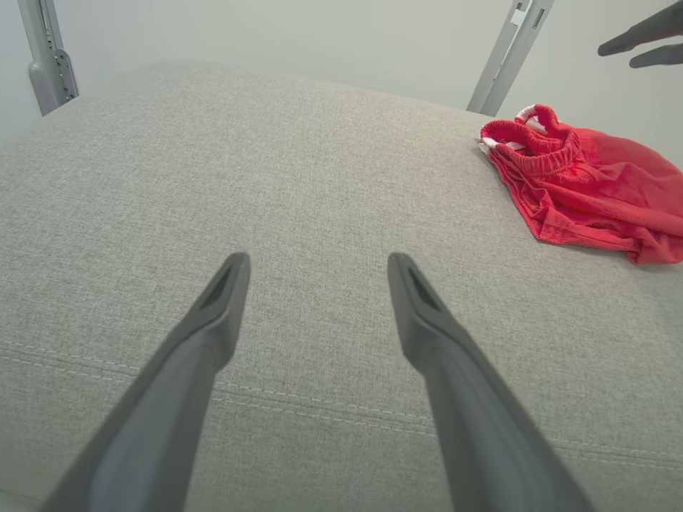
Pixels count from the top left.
- In this picture, how far from the camera is the point at [122, 116], in centimetres? Leave out the unit.
= 30.7
- Check which of the point at [482, 91] and the point at [410, 383] is farther from the camera.
= point at [482, 91]
- Estimate how far the point at [482, 91] lies from the point at [491, 388] in the physical scene. (Unit: centimetres) Leave out the unit.
= 88.0
- Of the point at [149, 55] and the point at [531, 312], which sits deeper in the scene?
= point at [149, 55]
